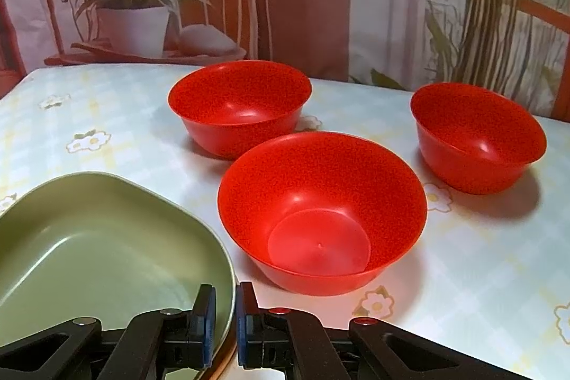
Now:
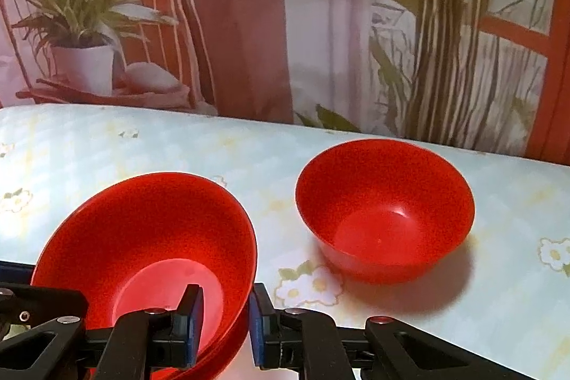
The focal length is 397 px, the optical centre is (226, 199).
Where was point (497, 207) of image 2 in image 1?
hidden
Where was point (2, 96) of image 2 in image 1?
[28, 63]
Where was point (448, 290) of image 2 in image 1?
[527, 202]
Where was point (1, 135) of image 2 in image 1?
[50, 89]
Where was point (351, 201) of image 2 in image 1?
[439, 133]
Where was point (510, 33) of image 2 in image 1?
[541, 13]
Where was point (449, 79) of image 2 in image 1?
[490, 49]
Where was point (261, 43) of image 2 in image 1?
[325, 9]
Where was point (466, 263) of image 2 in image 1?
[535, 183]
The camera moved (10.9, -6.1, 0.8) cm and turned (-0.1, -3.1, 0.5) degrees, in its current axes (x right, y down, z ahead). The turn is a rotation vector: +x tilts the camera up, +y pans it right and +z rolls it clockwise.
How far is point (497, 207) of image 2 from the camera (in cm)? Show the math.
Same point in image 1: hidden, so can't triangulate
Estimated depth ≈ 27.8 cm
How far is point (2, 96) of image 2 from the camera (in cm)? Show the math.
Same point in image 1: (28, 63)
Lens distortion: too large to triangulate
Estimated depth ≈ 76.1 cm
